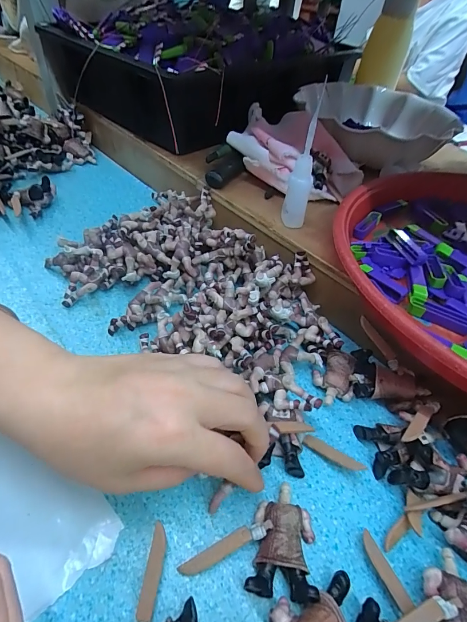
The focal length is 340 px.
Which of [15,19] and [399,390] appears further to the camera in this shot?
[15,19]

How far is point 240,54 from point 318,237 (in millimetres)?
295

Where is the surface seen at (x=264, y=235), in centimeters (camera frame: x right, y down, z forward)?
(3.3, -8.0, 36.6)

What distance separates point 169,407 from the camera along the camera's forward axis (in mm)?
178

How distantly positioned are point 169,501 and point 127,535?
0.099ft

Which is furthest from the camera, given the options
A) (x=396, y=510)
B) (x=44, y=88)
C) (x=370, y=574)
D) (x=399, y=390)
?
(x=44, y=88)

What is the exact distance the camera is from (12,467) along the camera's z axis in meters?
0.232

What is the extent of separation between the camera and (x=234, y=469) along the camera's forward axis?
19.1cm

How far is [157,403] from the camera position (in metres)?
0.178

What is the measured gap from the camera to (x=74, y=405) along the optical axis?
0.563ft

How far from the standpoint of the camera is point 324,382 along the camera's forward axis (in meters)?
0.281

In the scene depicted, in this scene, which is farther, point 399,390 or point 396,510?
point 399,390

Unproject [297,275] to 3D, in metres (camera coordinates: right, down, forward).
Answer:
(0.061, -0.034, 0.326)

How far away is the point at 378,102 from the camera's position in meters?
0.552

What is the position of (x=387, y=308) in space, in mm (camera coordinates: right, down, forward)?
(103, -2, 229)

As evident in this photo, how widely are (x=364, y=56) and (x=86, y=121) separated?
0.467 m

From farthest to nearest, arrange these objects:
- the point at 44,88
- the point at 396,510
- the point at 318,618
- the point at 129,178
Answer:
the point at 44,88 → the point at 129,178 → the point at 396,510 → the point at 318,618

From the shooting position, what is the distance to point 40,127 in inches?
20.56

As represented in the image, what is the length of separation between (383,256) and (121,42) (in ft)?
1.445

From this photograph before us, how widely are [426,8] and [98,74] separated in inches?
45.31

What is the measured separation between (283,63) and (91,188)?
0.325 metres

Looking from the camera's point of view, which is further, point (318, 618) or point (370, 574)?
point (370, 574)

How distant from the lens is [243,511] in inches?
8.88
